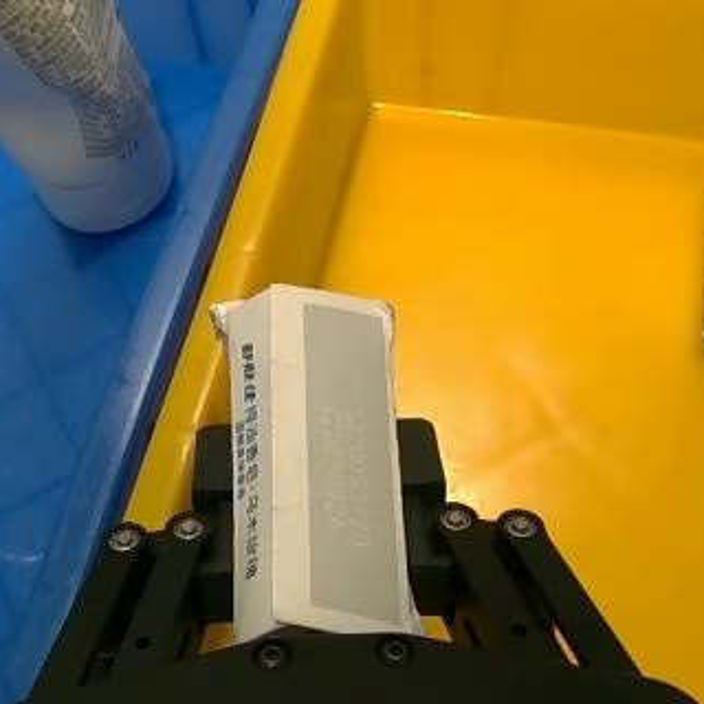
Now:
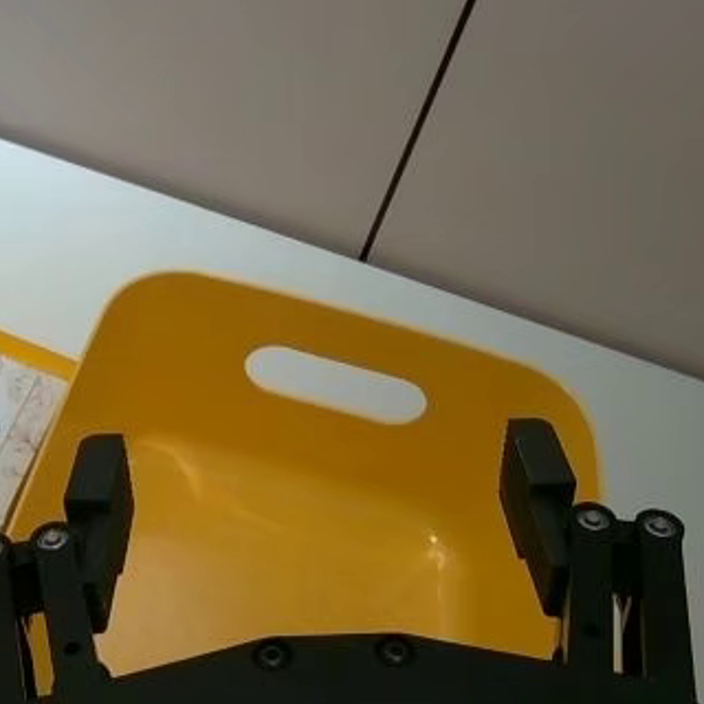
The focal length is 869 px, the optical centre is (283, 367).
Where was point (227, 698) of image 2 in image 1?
on the gripper
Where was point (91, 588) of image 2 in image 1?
on the gripper
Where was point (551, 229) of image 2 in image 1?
out of view
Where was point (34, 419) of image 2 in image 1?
out of view
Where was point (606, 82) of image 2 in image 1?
out of view
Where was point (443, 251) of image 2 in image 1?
out of view
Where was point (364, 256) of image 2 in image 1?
out of view
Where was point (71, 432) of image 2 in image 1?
out of view
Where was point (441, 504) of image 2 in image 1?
out of view
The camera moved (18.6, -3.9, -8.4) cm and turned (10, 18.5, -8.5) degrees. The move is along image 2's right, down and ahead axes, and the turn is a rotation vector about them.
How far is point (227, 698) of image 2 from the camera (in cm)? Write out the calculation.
Same point in image 1: it moves with the camera, so can't triangulate
Depth ≈ 11.6 cm
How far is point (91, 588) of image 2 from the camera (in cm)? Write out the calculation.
Same point in image 1: it moves with the camera, so can't triangulate
Depth ≈ 15.1 cm
